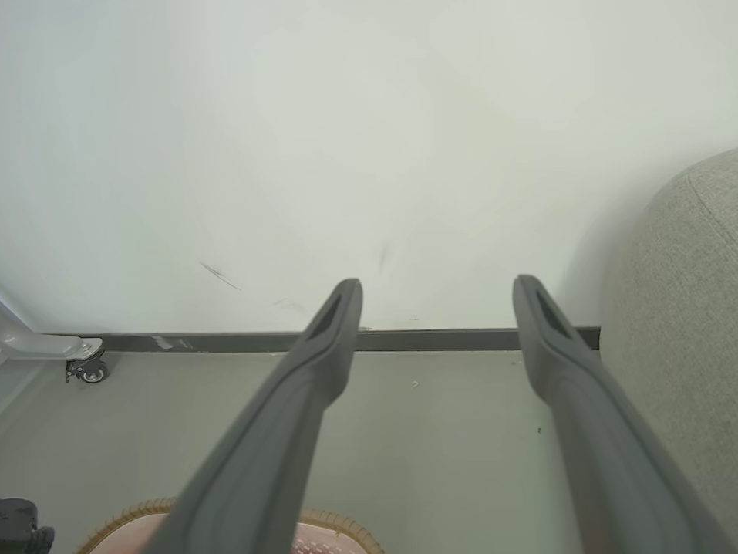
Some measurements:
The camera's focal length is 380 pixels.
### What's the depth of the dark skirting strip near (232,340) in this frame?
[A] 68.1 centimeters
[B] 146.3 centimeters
A

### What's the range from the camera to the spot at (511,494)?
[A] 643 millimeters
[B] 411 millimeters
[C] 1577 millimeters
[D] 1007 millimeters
B

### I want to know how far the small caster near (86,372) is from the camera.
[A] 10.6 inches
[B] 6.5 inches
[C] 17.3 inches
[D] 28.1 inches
D

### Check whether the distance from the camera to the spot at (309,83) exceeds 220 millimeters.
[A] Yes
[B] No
A

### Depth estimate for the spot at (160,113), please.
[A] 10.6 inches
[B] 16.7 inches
B

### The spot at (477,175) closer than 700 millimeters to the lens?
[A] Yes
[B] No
A

